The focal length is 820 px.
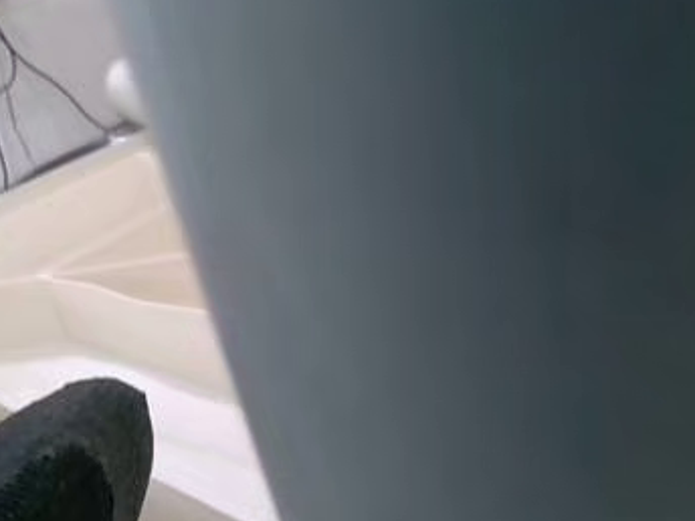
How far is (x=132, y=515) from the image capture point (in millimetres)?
86

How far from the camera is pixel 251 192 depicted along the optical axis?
0.060 metres

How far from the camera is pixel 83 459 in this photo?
0.077 metres

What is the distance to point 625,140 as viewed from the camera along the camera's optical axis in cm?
4.8

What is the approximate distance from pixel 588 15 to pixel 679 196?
1.2cm

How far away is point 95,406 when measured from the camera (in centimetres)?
8.6

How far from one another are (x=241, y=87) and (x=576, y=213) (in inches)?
0.95

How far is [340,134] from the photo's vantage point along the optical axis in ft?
0.178

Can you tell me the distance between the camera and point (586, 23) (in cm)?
4.6

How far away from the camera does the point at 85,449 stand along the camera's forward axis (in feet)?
0.257

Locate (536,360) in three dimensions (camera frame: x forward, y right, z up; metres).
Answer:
(0.055, 0.013, -0.007)

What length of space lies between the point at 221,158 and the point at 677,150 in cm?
3.2

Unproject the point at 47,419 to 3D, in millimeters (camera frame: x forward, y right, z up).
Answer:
(81, -30, -16)

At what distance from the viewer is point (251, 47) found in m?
0.055

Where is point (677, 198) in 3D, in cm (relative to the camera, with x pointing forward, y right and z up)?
(4.8, 1.9, 0.4)

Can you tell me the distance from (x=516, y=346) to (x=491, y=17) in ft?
0.071
